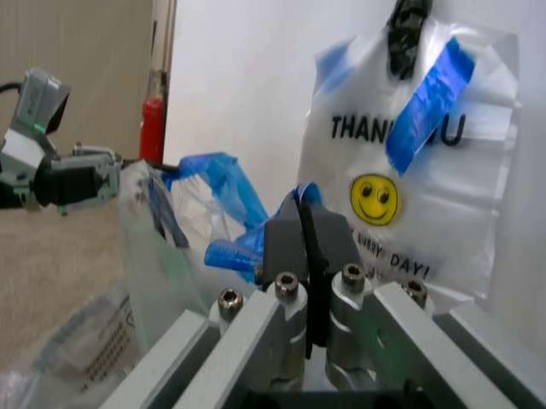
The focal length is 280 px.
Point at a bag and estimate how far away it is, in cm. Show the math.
Position in the image: (421, 217)
Edge pixels: (304, 135), (507, 171)
Size in pixels = sqrt((507 - 304)**2 + (171 - 135)**2) = 206 px
True size ~ 27.1 cm
Depth = focal length * true size / size in pixels = 280 * 27.1 / 206 = 36.8 cm
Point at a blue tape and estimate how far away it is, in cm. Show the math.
Position in the image: (432, 100)
Edge pixels: (412, 95), (443, 116)
Size in pixels = sqrt((443 - 412)**2 + (116 - 95)**2) = 37 px
True size ~ 4.7 cm
Depth = focal length * true size / size in pixels = 280 * 4.7 / 37 = 35.6 cm
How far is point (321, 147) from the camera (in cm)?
47.7
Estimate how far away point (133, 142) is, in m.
2.069
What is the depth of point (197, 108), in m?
0.832
